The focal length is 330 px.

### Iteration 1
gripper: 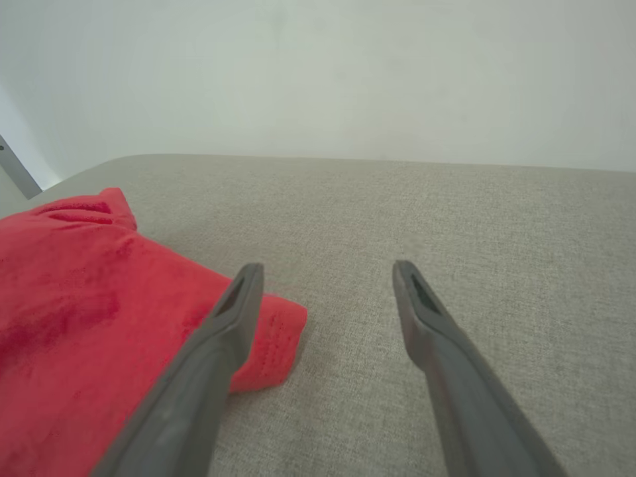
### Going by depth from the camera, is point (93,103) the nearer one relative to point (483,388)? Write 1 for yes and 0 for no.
0

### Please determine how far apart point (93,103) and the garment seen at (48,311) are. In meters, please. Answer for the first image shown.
0.788 m


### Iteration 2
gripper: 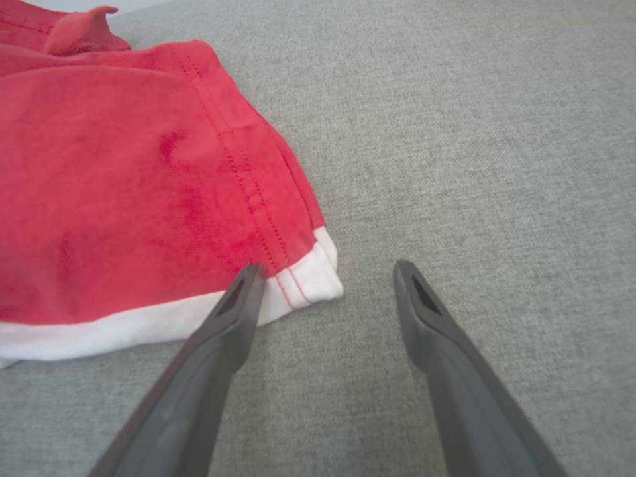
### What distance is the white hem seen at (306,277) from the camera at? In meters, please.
0.106 m

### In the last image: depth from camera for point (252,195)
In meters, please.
0.125 m

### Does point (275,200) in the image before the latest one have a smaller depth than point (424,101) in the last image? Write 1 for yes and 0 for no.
0


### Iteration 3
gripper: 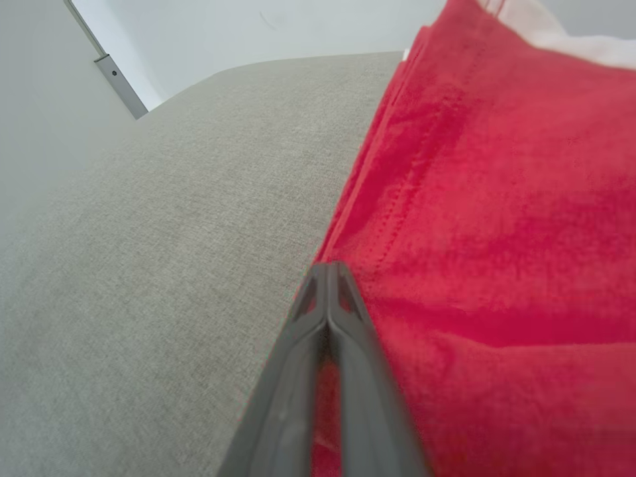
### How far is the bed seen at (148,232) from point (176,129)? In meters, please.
0.156 m

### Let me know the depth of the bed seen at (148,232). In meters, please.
0.214 m

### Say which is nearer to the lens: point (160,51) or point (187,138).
point (187,138)


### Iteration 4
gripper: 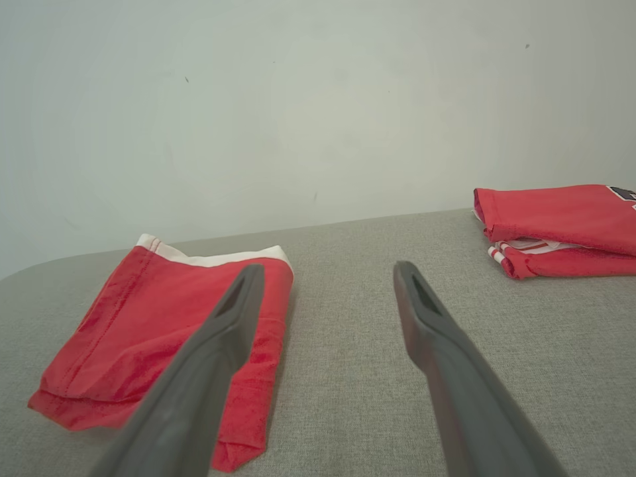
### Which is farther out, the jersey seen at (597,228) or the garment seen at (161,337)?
the jersey

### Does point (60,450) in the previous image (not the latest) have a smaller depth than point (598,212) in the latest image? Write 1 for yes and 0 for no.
1

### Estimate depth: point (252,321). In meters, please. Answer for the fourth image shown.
0.093 m

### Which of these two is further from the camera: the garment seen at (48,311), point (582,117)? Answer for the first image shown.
point (582,117)

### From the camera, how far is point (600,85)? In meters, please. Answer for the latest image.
0.520 m

